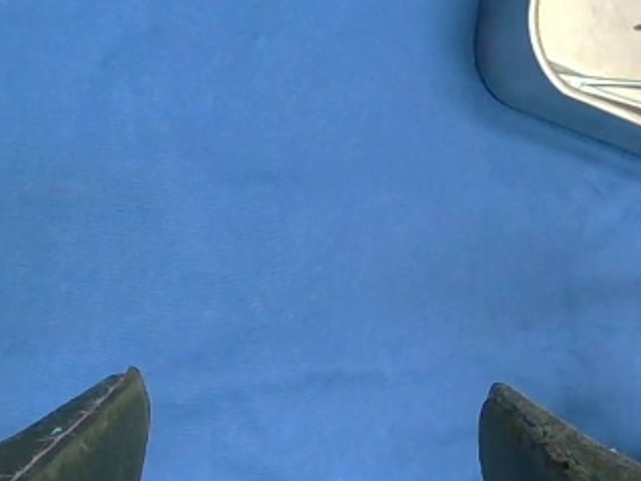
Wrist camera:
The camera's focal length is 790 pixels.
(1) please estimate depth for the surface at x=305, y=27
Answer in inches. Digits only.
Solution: 12.4
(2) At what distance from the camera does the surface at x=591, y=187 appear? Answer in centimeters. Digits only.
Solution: 38.2
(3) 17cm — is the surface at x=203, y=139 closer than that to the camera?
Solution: No
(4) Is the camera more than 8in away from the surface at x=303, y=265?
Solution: Yes
